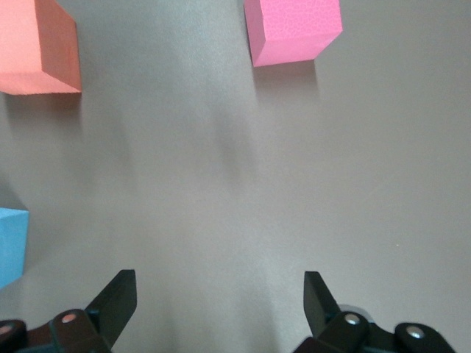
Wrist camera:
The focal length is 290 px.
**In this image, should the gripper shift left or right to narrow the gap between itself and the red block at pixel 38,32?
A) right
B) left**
B

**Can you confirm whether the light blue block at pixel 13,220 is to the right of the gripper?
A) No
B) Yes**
A

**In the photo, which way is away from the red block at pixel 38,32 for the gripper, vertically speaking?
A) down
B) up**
A

